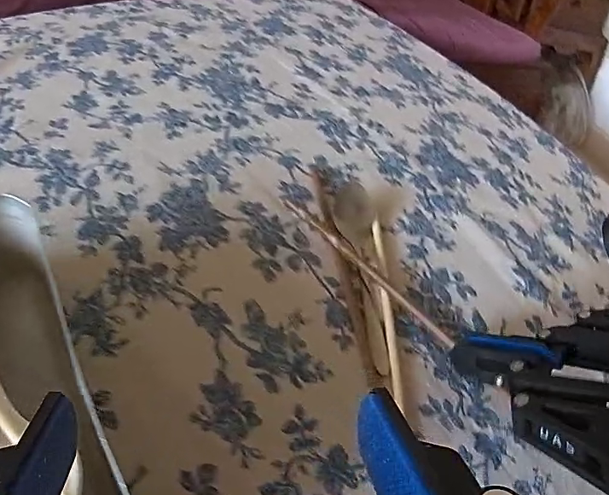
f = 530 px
* **depth at the metal tray near (16, 231) (millimeters):** 245
* **depth at the spot at pixel (370, 268) (millimeters):** 318
* **depth at the spot at pixel (247, 158) (millimeters):** 390
* **depth at the spot at pixel (517, 425) (millimeters):** 210
* **depth at the spot at pixel (200, 276) (millimeters):** 295
